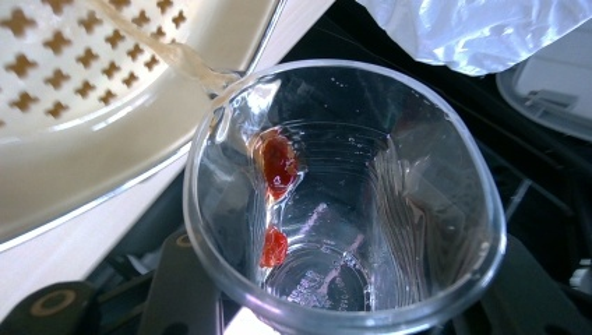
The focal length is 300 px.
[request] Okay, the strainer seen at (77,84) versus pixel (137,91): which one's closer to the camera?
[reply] It's the strainer seen at (77,84).
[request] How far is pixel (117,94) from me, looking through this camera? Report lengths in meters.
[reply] It's roughly 0.262 m from the lens.
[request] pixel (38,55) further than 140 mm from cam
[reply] yep
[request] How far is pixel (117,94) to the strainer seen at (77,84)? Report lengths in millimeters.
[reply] I'd say 39 mm.
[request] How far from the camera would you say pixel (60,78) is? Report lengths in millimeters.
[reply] 210 mm from the camera.
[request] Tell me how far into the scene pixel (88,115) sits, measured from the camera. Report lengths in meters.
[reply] Maybe 0.251 m.
